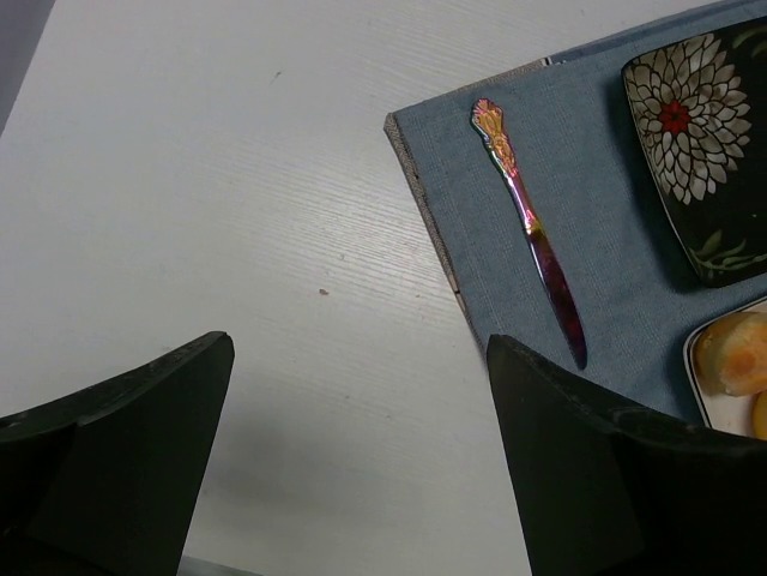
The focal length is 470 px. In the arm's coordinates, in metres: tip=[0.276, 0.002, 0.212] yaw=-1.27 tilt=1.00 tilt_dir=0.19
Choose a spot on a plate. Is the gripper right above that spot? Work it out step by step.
Plate: pixel (696, 90)
Going straight down, the gripper lands at: (326, 343)
Error right in the picture ≈ 0.302 m
Error up in the picture ≈ 0.208 m
Picture right, in the arm's axes = (cos(yaw), sin(yaw)) = (cos(-1.27), sin(-1.27)) = (0.296, -0.955)
Picture up, in the arm's axes = (-sin(yaw), cos(yaw)) = (0.955, 0.296)
Move = error right * picture right + error up * picture up = 0.302 * (0.296, -0.955) + 0.208 * (0.955, 0.296) = (0.288, -0.227) m
New position = tip + move = (0.276, 0.002) + (0.288, -0.227) = (0.564, -0.225) m
Distance to move = sqrt(0.288^2 + (-0.227)^2) = 0.367 m
Lined up (within 0.02 m)? 0.367 >= 0.02, so no
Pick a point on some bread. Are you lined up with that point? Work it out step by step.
Bread: pixel (731, 348)
Going straight down, the gripper lands at: (326, 343)
Error right in the picture ≈ 0.278 m
Error up in the picture ≈ -0.004 m
Picture right, in the arm's axes = (cos(yaw), sin(yaw)) = (cos(-1.27), sin(-1.27)) = (0.296, -0.955)
Picture up, in the arm's axes = (-sin(yaw), cos(yaw)) = (0.955, 0.296)
Move = error right * picture right + error up * picture up = 0.278 * (0.296, -0.955) + (-0.004) * (0.955, 0.296) = (0.078, -0.267) m
New position = tip + move = (0.276, 0.002) + (0.078, -0.267) = (0.354, -0.265) m
Distance to move = sqrt(0.078^2 + (-0.267)^2) = 0.278 m
Lined up (within 0.02 m)? 0.278 >= 0.02, so no
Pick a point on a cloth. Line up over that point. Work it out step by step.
Cloth: pixel (640, 297)
Going straight down, the gripper lands at: (326, 343)
Error right in the picture ≈ 0.250 m
Error up in the picture ≈ 0.038 m
Picture right, in the arm's axes = (cos(yaw), sin(yaw)) = (cos(-1.27), sin(-1.27)) = (0.296, -0.955)
Picture up, in the arm's axes = (-sin(yaw), cos(yaw)) = (0.955, 0.296)
Move = error right * picture right + error up * picture up = 0.250 * (0.296, -0.955) + 0.038 * (0.955, 0.296) = (0.110, -0.228) m
New position = tip + move = (0.276, 0.002) + (0.110, -0.228) = (0.386, -0.226) m
Distance to move = sqrt(0.110^2 + (-0.228)^2) = 0.253 m
Lined up before moving (within 0.02 m)? 0.253 >= 0.02, so no
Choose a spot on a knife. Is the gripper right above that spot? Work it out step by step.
Knife: pixel (485, 113)
Going straight down, the gripper lands at: (326, 343)
Error right in the picture ≈ 0.123 m
Error up in the picture ≈ 0.182 m
Picture right, in the arm's axes = (cos(yaw), sin(yaw)) = (cos(-1.27), sin(-1.27)) = (0.296, -0.955)
Picture up, in the arm's axes = (-sin(yaw), cos(yaw)) = (0.955, 0.296)
Move = error right * picture right + error up * picture up = 0.123 * (0.296, -0.955) + 0.182 * (0.955, 0.296) = (0.210, -0.064) m
New position = tip + move = (0.276, 0.002) + (0.210, -0.064) = (0.486, -0.062) m
Distance to move = sqrt(0.210^2 + (-0.064)^2) = 0.220 m
Lined up (within 0.02 m)? 0.220 >= 0.02, so no
